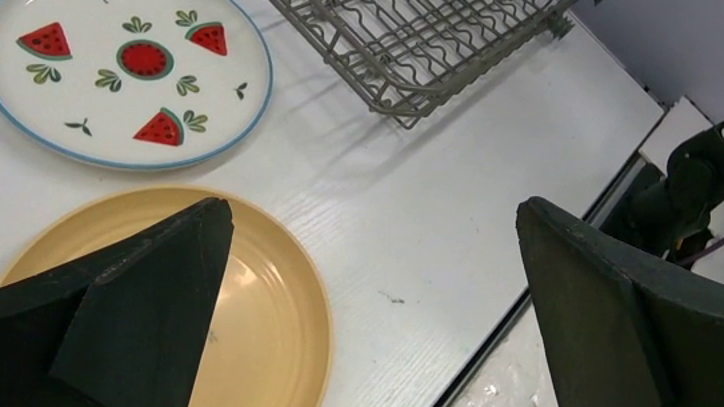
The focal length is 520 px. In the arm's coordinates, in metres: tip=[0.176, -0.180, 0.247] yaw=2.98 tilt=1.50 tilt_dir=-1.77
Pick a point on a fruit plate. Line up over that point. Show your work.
Fruit plate: pixel (124, 59)
Spot straight below the gripper: (229, 369)
Gap right in the image ≈ -0.120 m
Gap up in the image ≈ 0.220 m
Image right, in the arm's axes = (cos(yaw), sin(yaw)) = (cos(2.98), sin(2.98)) = (-0.987, 0.161)
Image up, in the arm's axes = (-sin(yaw), cos(yaw)) = (-0.161, -0.987)
Move = gap right × image right + gap up × image up = -0.120 × (-0.987, 0.161) + 0.220 × (-0.161, -0.987) = (0.083, -0.236) m
New position = tip + move = (0.176, -0.180) + (0.083, -0.236) = (0.259, -0.416) m
Length of the move = √(0.083² + (-0.236)²) = 0.250 m
Already lined up (within 0.02 m)? 0.250 ≥ 0.02, so no
